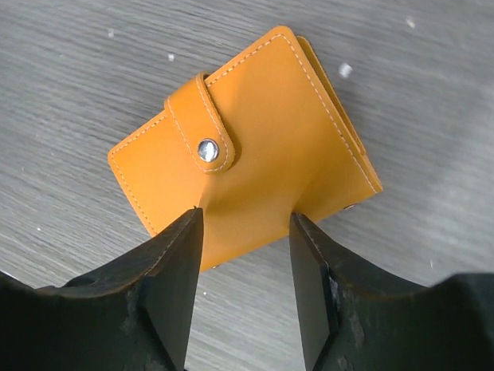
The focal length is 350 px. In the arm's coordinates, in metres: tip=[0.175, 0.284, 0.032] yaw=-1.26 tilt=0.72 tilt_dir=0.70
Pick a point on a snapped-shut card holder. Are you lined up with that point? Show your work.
Snapped-shut card holder: pixel (248, 151)
Where the gripper would land if lowered straight down: (244, 218)
Error right in the picture ≈ 0.002 m
Error up in the picture ≈ 0.029 m
Picture right, in the arm's axes = (cos(yaw), sin(yaw)) = (cos(-1.26), sin(-1.26)) = (0.306, -0.952)
Picture up, in the arm's axes = (-sin(yaw), cos(yaw)) = (0.952, 0.306)
Move = error right · picture right + error up · picture up = 0.002 · (0.306, -0.952) + 0.029 · (0.952, 0.306) = (0.028, 0.007) m
Goal = tip + move = (0.175, 0.284) + (0.028, 0.007) = (0.203, 0.291) m
Length of the move = √(0.028² + 0.007²) = 0.029 m
Lined up (within 0.02 m)? 0.029 ≥ 0.02, so no
